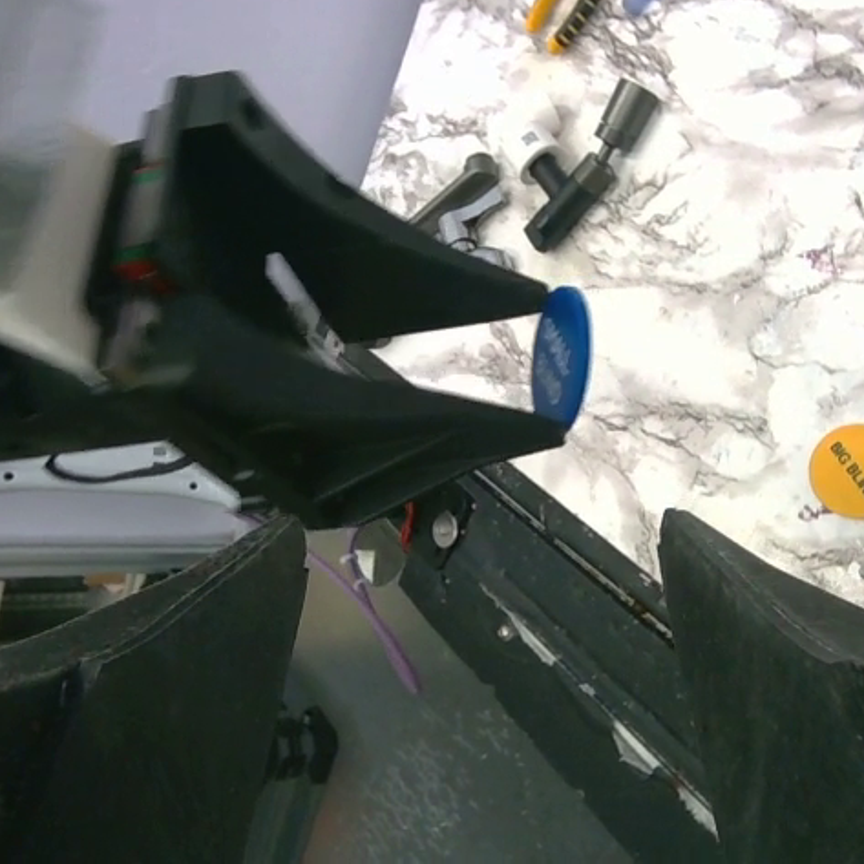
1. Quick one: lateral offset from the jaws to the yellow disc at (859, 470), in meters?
right by 0.182 meters
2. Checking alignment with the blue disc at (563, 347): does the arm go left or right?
right
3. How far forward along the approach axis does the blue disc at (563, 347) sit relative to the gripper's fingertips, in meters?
roughly 0.081 meters
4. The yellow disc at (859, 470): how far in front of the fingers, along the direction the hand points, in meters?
roughly 0.134 meters
